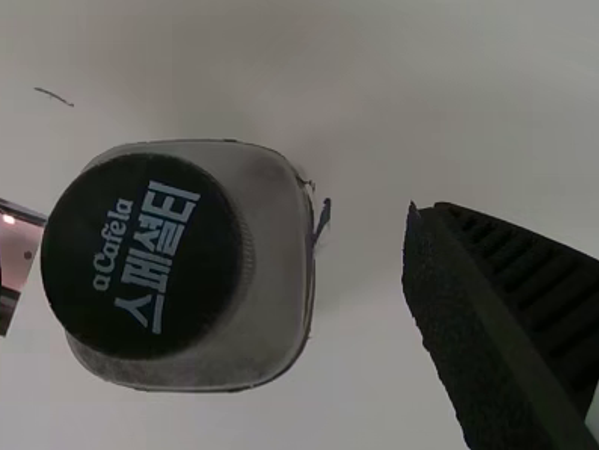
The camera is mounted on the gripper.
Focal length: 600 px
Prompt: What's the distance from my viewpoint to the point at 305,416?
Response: 26.4 cm

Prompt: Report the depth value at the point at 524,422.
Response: 7.3 cm

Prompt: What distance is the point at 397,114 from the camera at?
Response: 27.8 cm

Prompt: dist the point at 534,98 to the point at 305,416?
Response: 17.7 cm

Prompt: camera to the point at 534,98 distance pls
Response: 28.0 cm

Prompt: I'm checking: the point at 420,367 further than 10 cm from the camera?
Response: yes

